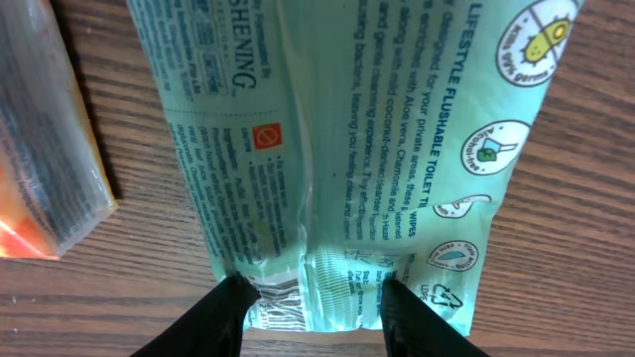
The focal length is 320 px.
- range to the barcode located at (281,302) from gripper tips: 1.3 centimeters
